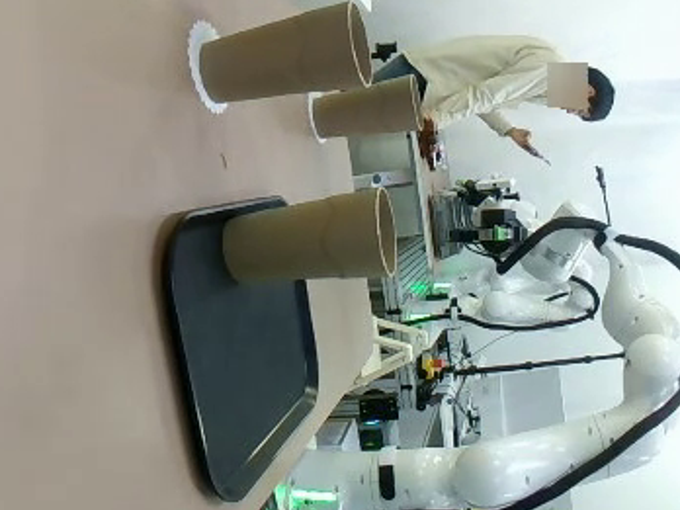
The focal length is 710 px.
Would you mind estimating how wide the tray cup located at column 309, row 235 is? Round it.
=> Roughly 0.07 m.
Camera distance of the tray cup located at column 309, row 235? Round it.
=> 0.65 m from the camera.
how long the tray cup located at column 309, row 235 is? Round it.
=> Probably 0.17 m.
